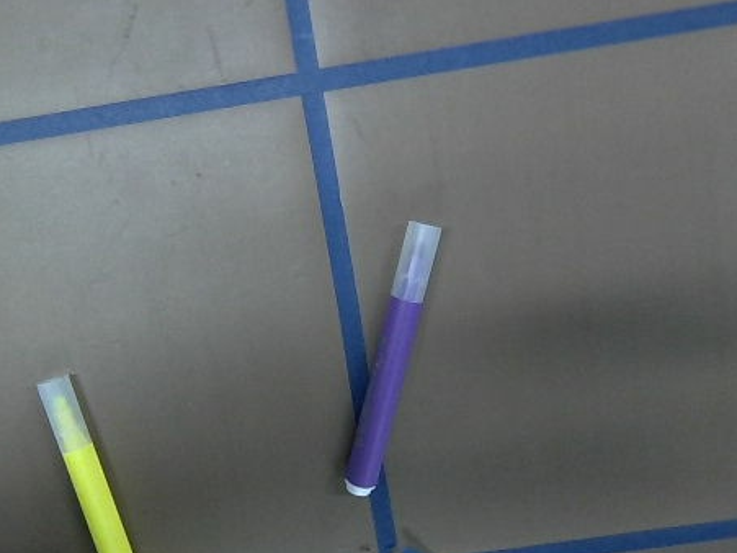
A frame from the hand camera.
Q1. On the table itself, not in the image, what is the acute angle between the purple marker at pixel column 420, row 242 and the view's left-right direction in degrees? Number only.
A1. 76

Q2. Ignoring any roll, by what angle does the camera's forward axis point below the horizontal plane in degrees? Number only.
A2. 83

